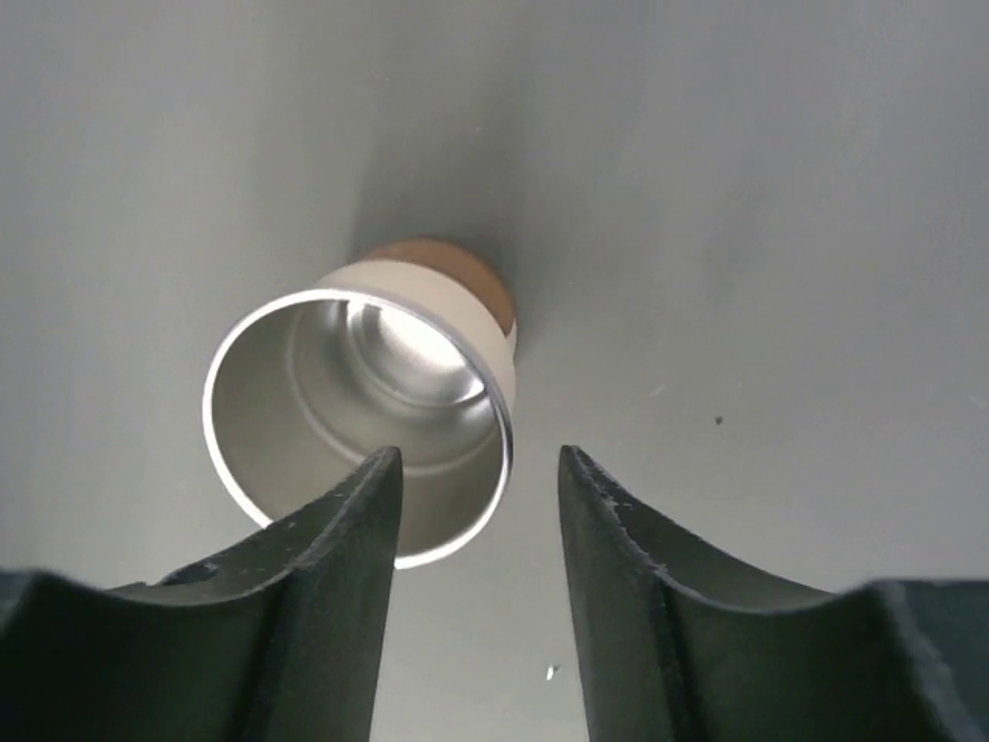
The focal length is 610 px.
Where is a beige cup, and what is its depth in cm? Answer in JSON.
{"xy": [390, 354], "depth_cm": 22.8}
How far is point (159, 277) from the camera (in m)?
0.227
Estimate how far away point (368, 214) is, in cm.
20.7
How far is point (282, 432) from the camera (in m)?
0.175
